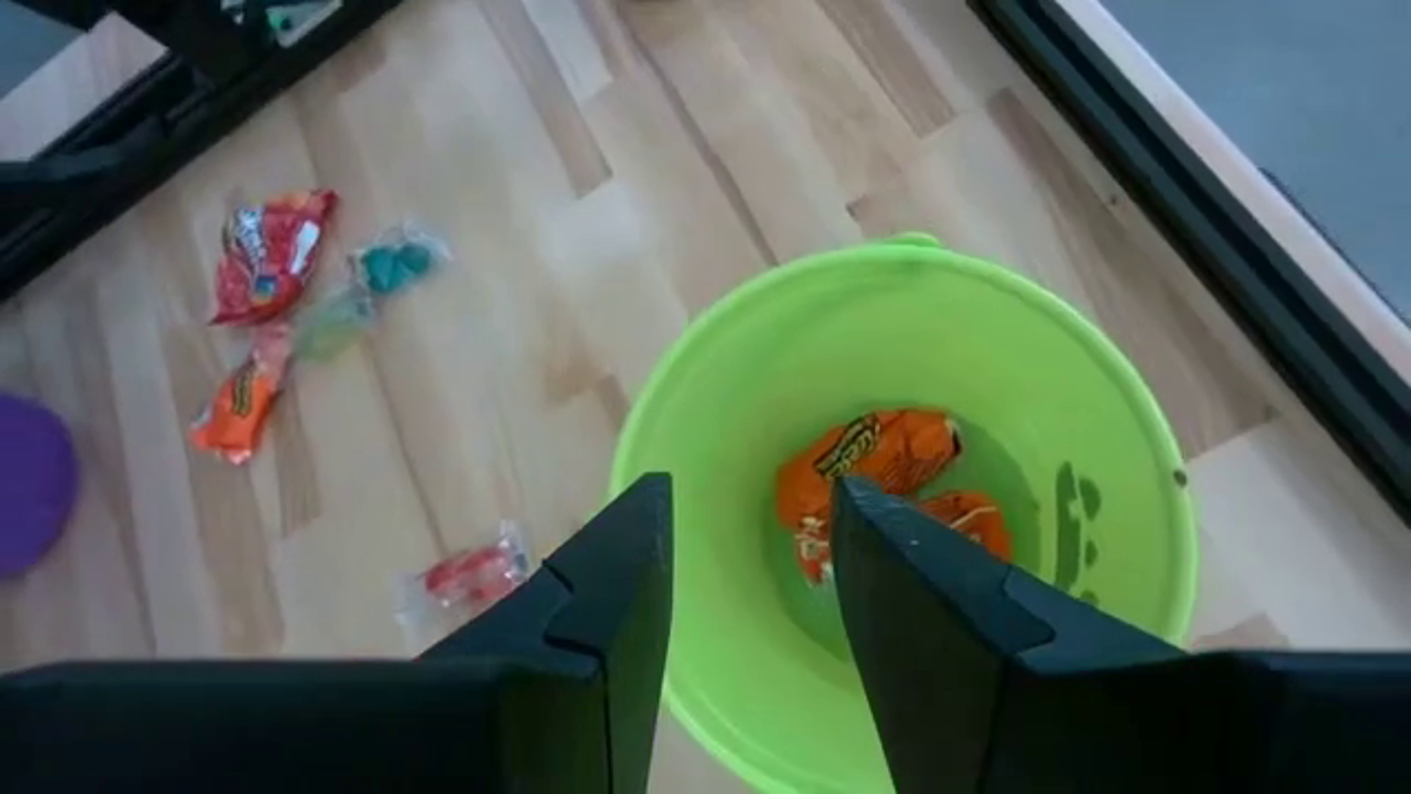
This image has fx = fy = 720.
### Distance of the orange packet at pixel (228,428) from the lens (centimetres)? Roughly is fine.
40 cm

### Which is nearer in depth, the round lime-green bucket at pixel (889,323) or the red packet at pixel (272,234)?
The round lime-green bucket

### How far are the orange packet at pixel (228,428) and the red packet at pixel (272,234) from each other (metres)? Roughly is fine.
0.11 m

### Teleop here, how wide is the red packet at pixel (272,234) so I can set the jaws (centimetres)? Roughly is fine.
6 cm

